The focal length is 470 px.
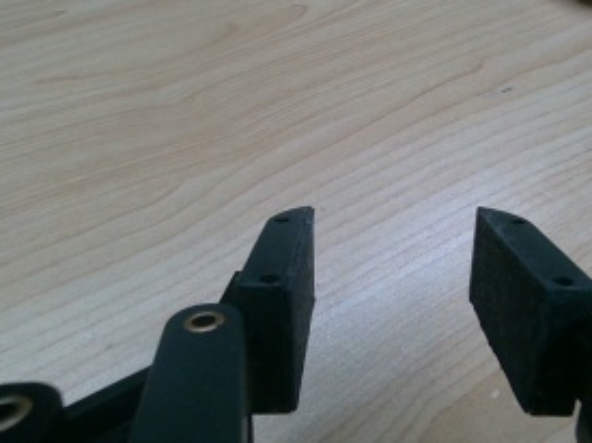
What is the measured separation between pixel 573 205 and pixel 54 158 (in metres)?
0.209

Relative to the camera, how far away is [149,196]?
0.186 meters

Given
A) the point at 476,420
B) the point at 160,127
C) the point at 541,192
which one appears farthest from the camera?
the point at 160,127

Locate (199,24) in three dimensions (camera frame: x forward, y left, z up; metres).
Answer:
(0.256, 0.051, 0.105)

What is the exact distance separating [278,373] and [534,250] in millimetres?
50

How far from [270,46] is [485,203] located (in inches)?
5.42

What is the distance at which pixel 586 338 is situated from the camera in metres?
0.068

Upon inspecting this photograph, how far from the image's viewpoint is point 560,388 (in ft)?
0.238

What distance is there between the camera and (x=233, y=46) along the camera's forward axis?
0.244m

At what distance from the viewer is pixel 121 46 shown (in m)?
0.246

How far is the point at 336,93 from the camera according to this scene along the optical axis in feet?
0.715

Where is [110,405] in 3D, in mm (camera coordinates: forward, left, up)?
(67, 25, -25)

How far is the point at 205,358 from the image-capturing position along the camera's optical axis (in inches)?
2.50

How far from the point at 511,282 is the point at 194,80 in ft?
0.614

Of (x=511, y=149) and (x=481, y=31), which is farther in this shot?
(x=481, y=31)

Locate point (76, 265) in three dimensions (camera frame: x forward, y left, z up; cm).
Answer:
(16.9, 7.4, -1.5)

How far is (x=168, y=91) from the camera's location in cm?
22.3

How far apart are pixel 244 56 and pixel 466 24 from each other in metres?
0.123

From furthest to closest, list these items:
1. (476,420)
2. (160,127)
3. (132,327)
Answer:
(160,127) > (132,327) > (476,420)

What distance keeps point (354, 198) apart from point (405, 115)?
2.18 inches

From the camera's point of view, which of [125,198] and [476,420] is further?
[125,198]

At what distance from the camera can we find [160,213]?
0.181 metres

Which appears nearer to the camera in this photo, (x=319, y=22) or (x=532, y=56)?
(x=532, y=56)
